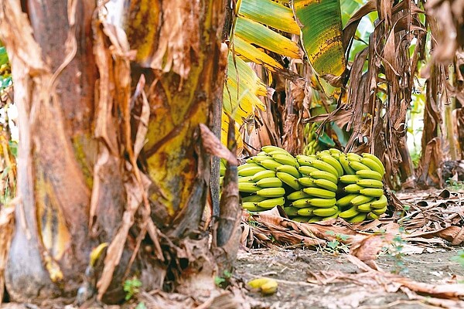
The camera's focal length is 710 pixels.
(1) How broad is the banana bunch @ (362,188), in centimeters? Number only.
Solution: 21.5
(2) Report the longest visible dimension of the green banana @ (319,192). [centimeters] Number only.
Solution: 16.7
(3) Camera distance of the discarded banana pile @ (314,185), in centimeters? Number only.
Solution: 370.6
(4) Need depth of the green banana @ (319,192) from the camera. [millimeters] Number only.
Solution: 3676
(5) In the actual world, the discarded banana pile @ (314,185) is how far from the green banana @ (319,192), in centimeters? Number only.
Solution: 5.5
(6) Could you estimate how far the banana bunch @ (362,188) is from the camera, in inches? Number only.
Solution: 149.8
